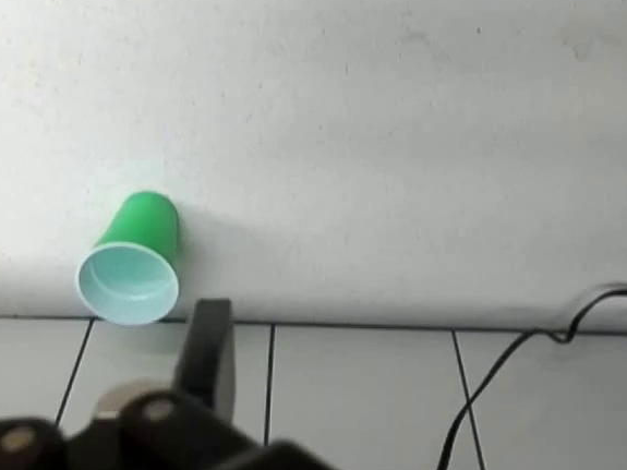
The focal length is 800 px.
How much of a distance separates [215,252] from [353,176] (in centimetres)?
17.0

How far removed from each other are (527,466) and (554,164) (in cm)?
28.4

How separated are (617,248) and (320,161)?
0.320 m

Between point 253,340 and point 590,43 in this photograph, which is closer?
point 590,43

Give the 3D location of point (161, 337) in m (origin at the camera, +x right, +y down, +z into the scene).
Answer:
(-0.163, 0.110, 0.854)

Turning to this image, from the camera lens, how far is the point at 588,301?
33.89 inches

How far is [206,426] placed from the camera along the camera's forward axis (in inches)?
4.39

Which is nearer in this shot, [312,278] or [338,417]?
[338,417]

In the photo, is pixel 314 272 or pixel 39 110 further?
pixel 314 272

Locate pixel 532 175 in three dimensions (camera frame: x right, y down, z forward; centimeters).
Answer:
(21.2, -5.8, 78.3)

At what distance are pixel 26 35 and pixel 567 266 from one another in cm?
57.7

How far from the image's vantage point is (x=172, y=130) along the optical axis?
76.5 cm

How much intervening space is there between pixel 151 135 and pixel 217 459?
693mm

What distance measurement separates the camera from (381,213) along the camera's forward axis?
2.657 ft

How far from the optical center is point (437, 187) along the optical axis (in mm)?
791

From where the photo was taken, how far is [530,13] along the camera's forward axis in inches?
27.41

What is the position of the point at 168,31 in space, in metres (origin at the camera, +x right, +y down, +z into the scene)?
(-0.129, -0.181, 0.710)

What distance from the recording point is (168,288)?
744 mm

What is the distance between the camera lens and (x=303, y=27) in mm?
706

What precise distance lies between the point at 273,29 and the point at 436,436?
1.299 feet

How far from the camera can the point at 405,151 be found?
0.771 meters
